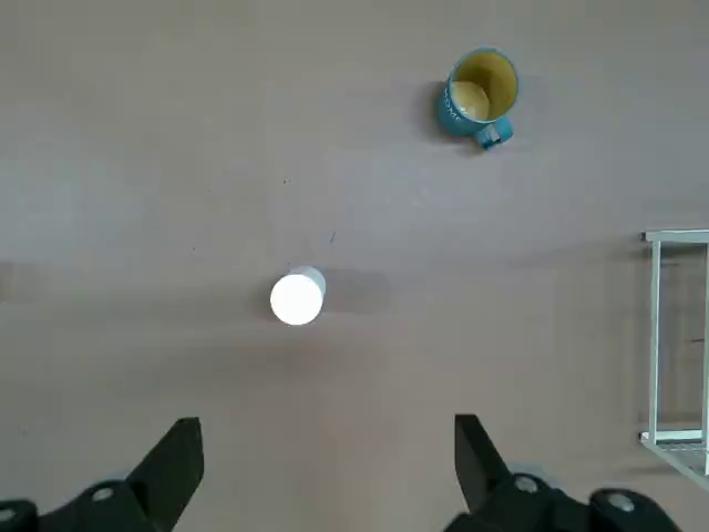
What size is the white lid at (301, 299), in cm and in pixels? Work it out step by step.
Actual span ≈ 5.8 cm
Endpoints: (270, 299), (322, 299)
Apparent span = 322 - 270 = 52 px
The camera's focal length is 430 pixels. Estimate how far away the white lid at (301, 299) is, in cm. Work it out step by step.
Distance = focal length × actual span / apparent span = 430 × 5.8 / 52 = 48.0 cm
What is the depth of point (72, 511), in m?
0.09
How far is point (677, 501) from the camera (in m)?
0.63
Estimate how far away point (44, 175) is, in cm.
57.8
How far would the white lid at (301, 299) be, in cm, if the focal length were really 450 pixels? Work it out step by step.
Distance = focal length × actual span / apparent span = 450 × 5.8 / 52 = 50.2 cm
